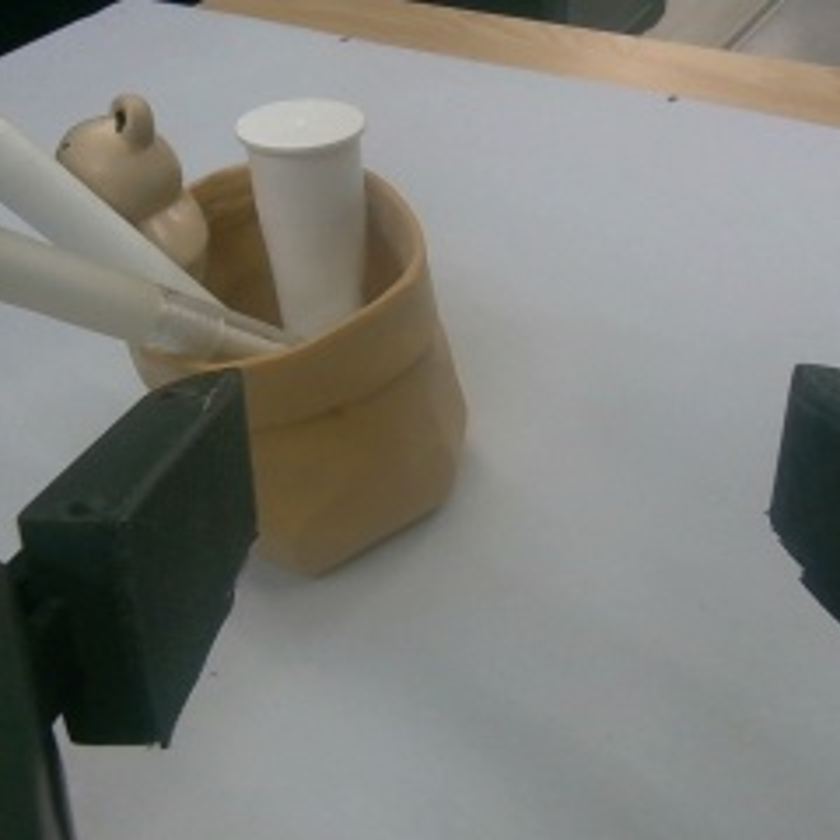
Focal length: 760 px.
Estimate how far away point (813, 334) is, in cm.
23.8
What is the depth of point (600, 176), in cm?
31.2
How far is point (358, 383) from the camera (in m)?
0.153
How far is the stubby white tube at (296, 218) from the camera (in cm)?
16.7
